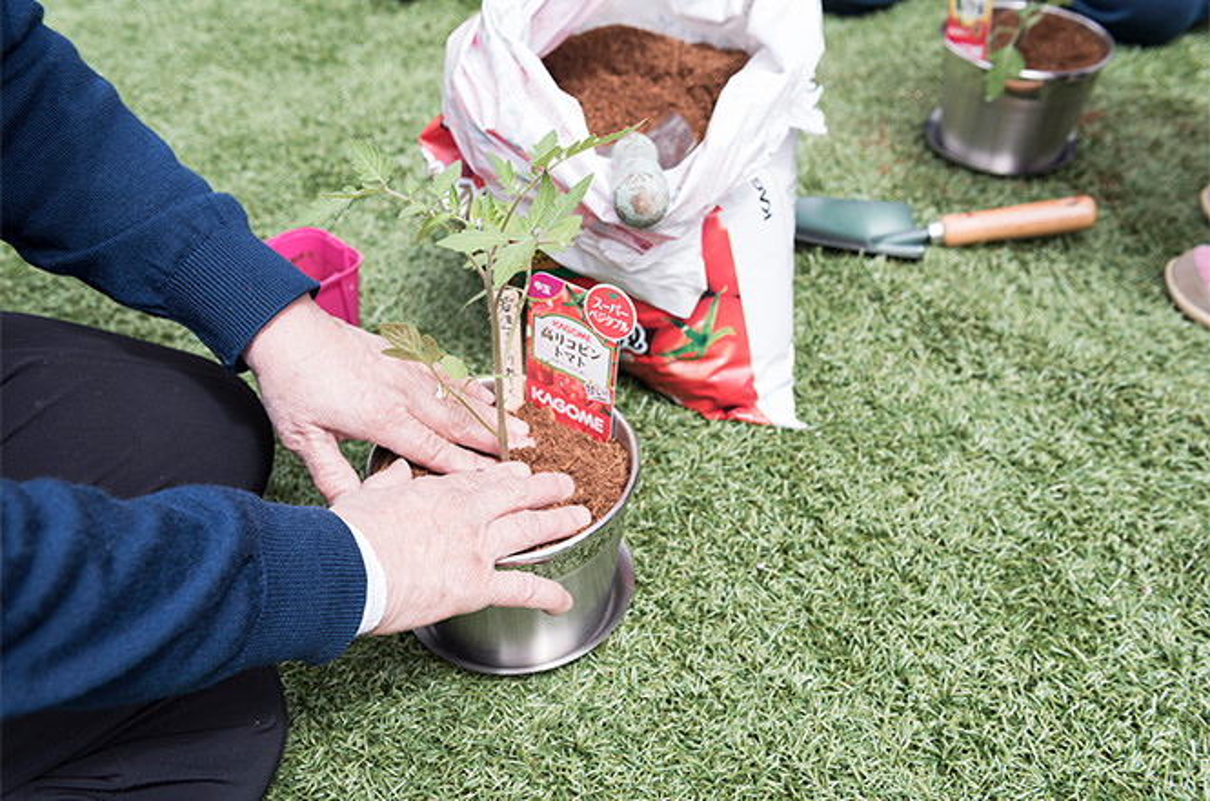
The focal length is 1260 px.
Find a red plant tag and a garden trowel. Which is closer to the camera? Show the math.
Red plant tag: pixel (575, 350), depth ≈ 79.7 cm
Garden trowel: pixel (948, 228), depth ≈ 113.7 cm
Compare the depths: 79.7 < 113.7
Answer: red plant tag
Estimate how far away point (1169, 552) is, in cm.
88.5
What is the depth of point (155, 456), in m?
0.769
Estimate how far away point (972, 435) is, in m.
0.970
